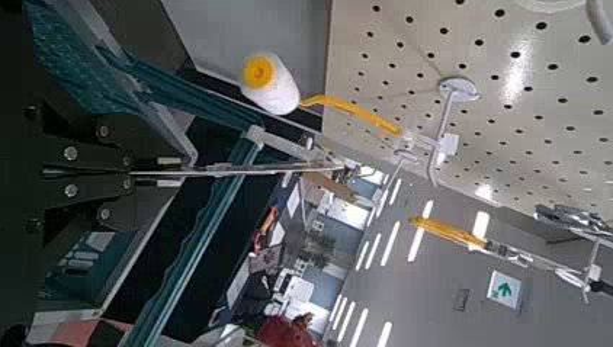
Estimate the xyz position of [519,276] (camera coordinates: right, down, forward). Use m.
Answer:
(1.723, 0.838, 2.511)

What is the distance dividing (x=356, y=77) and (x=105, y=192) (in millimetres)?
298

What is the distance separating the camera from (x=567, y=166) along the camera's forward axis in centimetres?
33.7

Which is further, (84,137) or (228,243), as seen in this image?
(228,243)

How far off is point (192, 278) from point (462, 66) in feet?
4.742

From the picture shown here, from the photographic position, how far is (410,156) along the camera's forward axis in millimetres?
460

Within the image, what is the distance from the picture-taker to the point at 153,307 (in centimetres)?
18.2

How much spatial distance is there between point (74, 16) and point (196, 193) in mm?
1443

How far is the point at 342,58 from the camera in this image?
336 mm

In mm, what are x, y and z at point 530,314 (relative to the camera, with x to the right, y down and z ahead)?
(1625, 1024, 2241)

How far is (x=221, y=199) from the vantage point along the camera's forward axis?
20.6cm

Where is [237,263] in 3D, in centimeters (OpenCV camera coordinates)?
(-31.9, 41.8, 145.6)

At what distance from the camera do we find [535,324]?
217.1 cm

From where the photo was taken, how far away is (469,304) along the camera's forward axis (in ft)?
9.693

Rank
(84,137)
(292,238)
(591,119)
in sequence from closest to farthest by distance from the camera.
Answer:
(84,137), (591,119), (292,238)

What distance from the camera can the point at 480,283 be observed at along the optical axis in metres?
2.940

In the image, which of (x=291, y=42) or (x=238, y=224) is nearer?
(x=291, y=42)

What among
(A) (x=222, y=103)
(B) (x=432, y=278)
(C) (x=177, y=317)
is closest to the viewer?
(A) (x=222, y=103)

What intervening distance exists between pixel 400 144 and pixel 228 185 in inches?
11.95

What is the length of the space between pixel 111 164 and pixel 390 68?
0.278 meters

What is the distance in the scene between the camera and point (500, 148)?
0.358 metres

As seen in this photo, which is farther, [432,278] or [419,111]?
[432,278]

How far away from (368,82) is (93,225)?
12.03 inches
